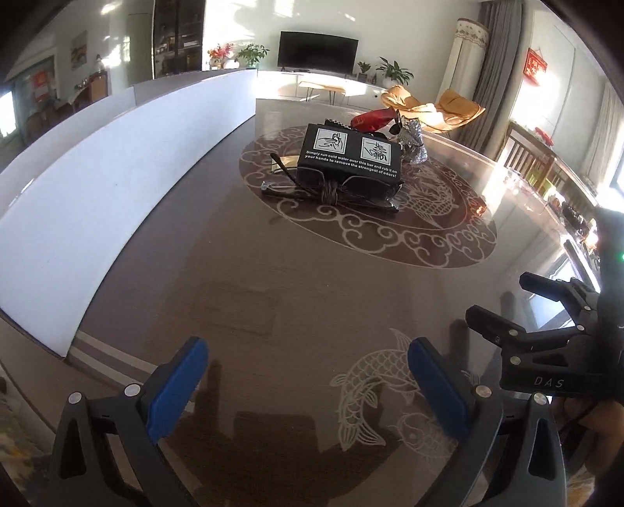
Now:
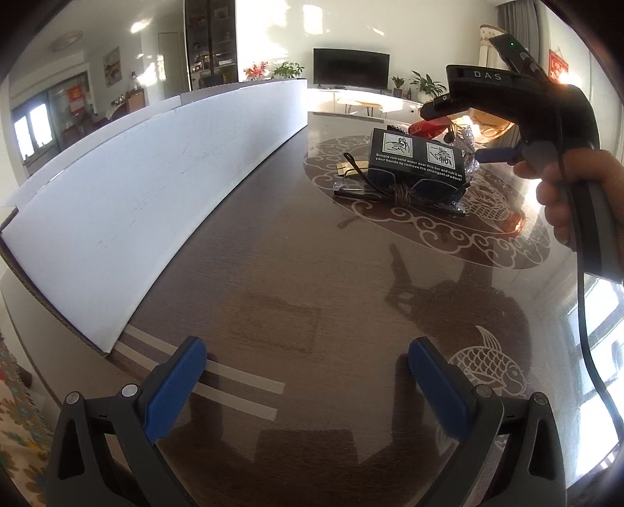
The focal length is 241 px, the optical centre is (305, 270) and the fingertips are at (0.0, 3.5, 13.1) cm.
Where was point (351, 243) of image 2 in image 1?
[269, 245]
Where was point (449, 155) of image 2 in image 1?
[385, 151]
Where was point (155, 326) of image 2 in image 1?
[100, 331]
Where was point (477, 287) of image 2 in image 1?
[397, 288]
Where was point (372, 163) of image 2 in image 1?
[301, 161]
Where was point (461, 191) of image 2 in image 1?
[395, 187]
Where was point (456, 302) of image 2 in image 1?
[370, 303]
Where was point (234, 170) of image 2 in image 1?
[172, 169]
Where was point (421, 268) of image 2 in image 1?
[336, 269]
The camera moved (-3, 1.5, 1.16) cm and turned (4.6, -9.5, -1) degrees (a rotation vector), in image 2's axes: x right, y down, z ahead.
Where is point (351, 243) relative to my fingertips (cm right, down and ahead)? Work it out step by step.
Same point in image 1: (269, 245)
Lens distortion: small
With the camera's turn undone = (269, 245) rotated by (-4.6, 9.5, 1) degrees = (310, 264)
Disparity in x = 310 − 351 = -41 px
Pixels from centre = 310 − 305 = 5 px
Depth = (focal length × move right − pixels from centre × move ahead) ÷ disparity = (241 × (-3) − 5 × 1.16) ÷ (-41) = (-723 − 5.8) ÷ (-41) = -728.8 ÷ (-41) = 17.8 cm
Right of the camera = (x − centre x) × depth ÷ focal length = (351 − 305) × 17.8 ÷ 241 = 3.4 cm
Down from the camera = (y − centre y) × depth ÷ focal length = (243 − 270) × 17.8 ÷ 241 = -2.0 cm
From the fingertips = (right, down, depth) − fingertips = (3.4, -2.0, 17.8) − (0.0, 3.5, 13.1) = (3.4, -5.5, 4.7) cm
If I closed now, would that point be between the fingertips? no
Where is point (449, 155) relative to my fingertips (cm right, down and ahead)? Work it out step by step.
Same point in image 1: (385, 151)
Lens distortion: too large to triangulate
Depth by eye ≈ 19.3 cm
Right of the camera ≈ 14.7 cm
Down from the camera ≈ -11.7 cm
From the fingertips = (right, down, depth) − fingertips = (14.7, -11.7, 19.3) − (0.0, 3.5, 13.1) = (14.7, -15.2, 6.2) cm
If I closed now, would that point be between the fingertips? no
